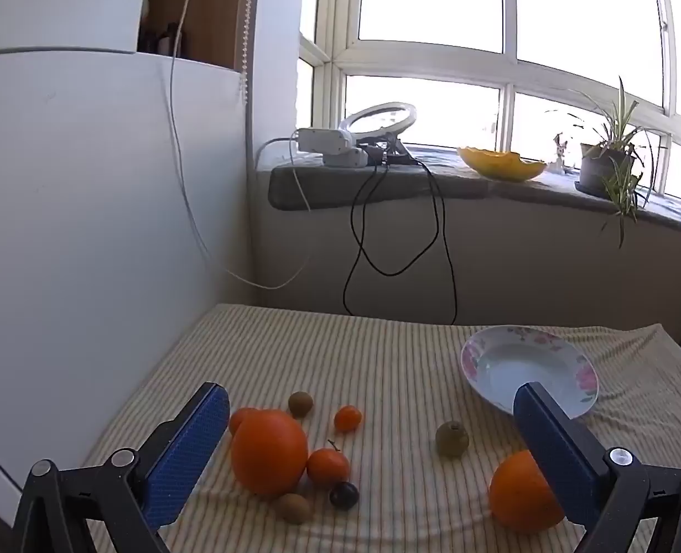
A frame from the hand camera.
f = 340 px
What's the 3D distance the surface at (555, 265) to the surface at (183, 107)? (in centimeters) approximately 72 cm
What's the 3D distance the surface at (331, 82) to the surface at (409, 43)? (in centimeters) approximately 34 cm
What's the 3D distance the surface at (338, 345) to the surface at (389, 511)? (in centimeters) approximately 24 cm
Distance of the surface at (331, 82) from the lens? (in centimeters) approximately 117 cm
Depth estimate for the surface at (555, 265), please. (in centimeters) approximately 60 cm
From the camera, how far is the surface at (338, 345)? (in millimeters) approximately 441 mm
